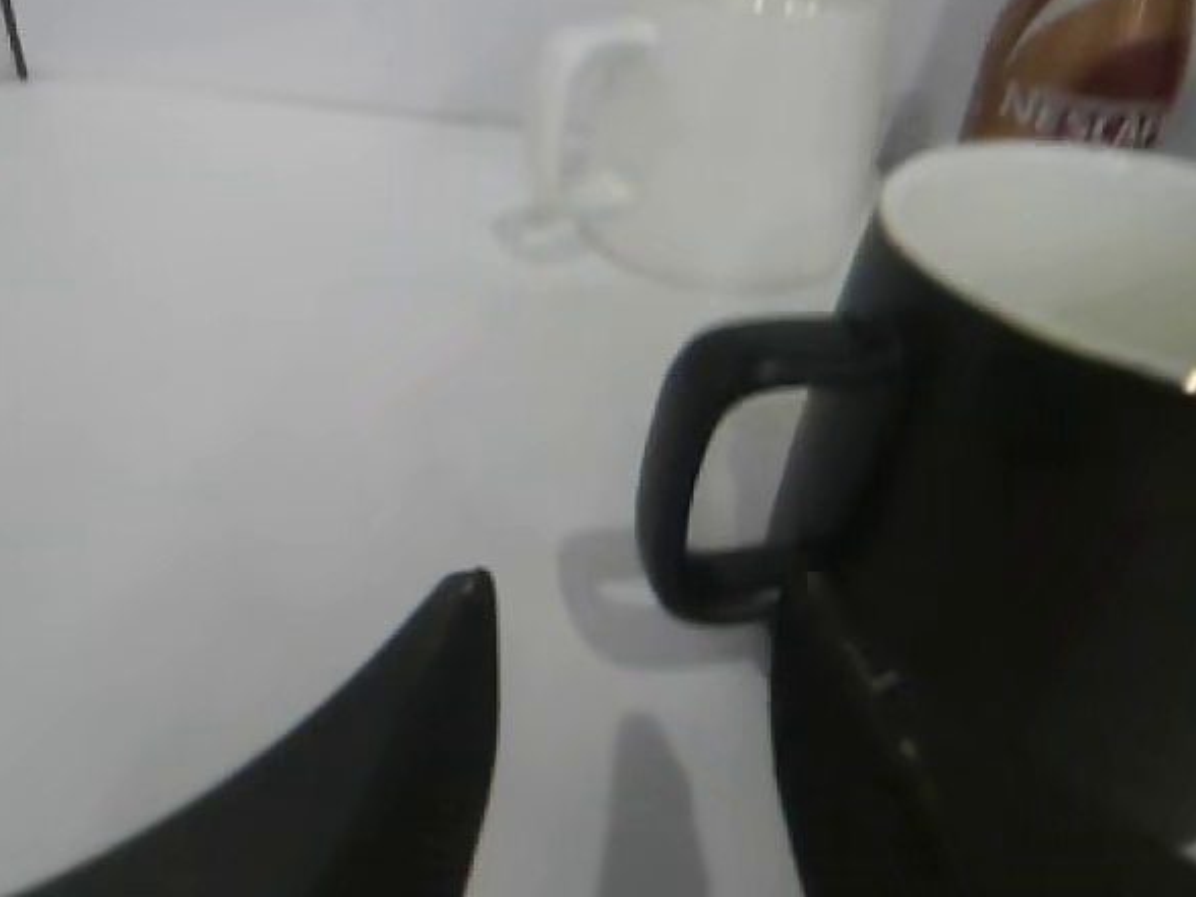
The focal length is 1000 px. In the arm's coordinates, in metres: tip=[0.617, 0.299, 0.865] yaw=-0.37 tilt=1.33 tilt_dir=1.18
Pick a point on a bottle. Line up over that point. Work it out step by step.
Bottle: pixel (1089, 51)
Going straight down, the gripper lands at: (592, 858)
Offset right in the image: about 0.126 m
Offset up in the image: about 0.202 m
Image right, in the arm's axes = (cos(yaw), sin(yaw)) = (cos(-0.37), sin(-0.37)) = (0.932, -0.362)
Image up, in the arm's axes = (-sin(yaw), cos(yaw)) = (0.362, 0.932)
Move = offset right * image right + offset up * image up = 0.126 * (0.932, -0.362) + 0.202 * (0.362, 0.932) = (0.191, 0.143) m
Goal = tip + move = (0.617, 0.299) + (0.191, 0.143) = (0.808, 0.442) m
Length of the move = sqrt(0.191^2 + 0.143^2) = 0.239 m
Lined up already (within 0.02 m)? 0.239 >= 0.02, so no
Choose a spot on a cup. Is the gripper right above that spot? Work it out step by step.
Cup: pixel (731, 112)
Going straight down, the gripper lands at: (592, 858)
Offset right in the image: about 0.029 m
Offset up in the image: about 0.188 m
Image right, in the arm's axes = (cos(yaw), sin(yaw)) = (cos(-0.37), sin(-0.37)) = (0.932, -0.362)
Image up, in the arm's axes = (-sin(yaw), cos(yaw)) = (0.362, 0.932)
Move = offset right * image right + offset up * image up = 0.029 * (0.932, -0.362) + 0.188 * (0.362, 0.932) = (0.095, 0.165) m
Goal = tip + move = (0.617, 0.299) + (0.095, 0.165) = (0.712, 0.464) m
Length of the move = sqrt(0.095^2 + 0.165^2) = 0.190 m
Lined up (within 0.02 m)? 0.190 >= 0.02, so no
